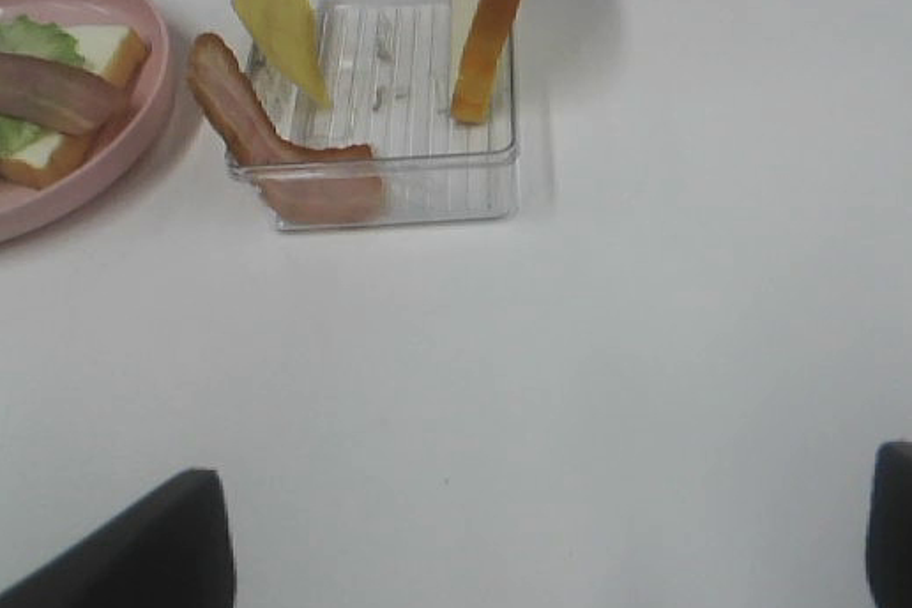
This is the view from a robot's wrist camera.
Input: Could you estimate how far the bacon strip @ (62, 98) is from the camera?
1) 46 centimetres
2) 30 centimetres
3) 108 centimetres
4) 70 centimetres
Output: 1)
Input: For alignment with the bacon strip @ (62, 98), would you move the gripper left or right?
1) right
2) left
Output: 2)
